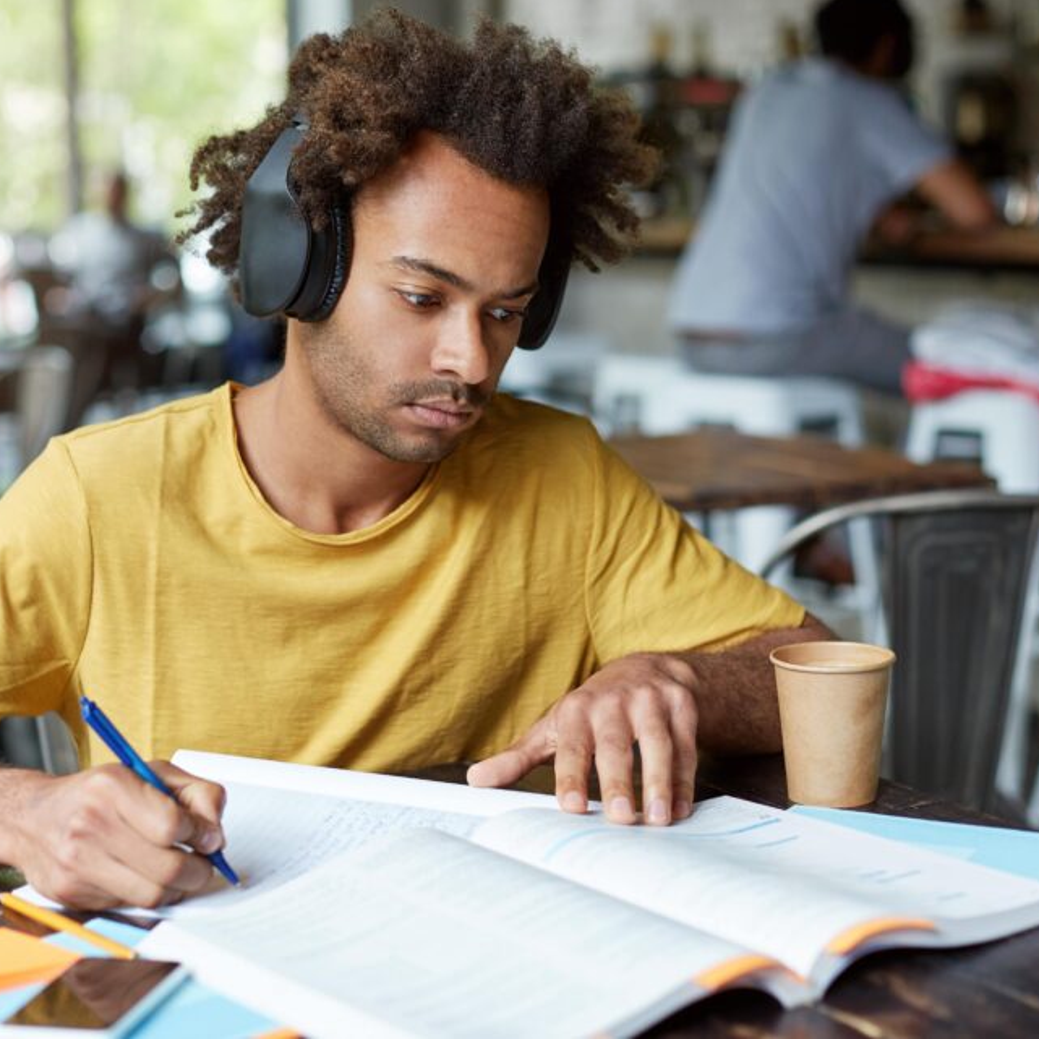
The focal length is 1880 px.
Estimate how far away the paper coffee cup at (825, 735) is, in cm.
125.7
